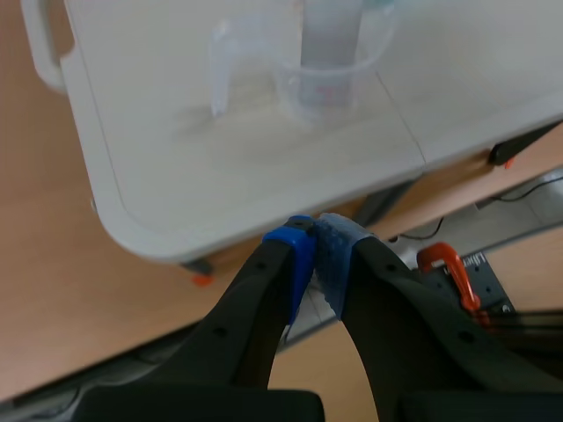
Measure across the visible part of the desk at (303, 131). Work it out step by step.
True span: about 41.9 cm
Edges: (78, 131), (527, 131)
Apparent span = 527 - 78 = 449 px
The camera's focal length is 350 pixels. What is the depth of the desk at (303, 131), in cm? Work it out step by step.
Distance from the camera = focal length * true span / apparent span = 350 * 41.9 / 449 = 32.7 cm
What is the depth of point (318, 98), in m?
0.281
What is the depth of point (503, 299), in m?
0.454
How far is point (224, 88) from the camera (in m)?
0.323
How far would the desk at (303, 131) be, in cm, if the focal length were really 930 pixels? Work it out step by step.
Distance from the camera = focal length * true span / apparent span = 930 * 41.9 / 449 = 86.8 cm
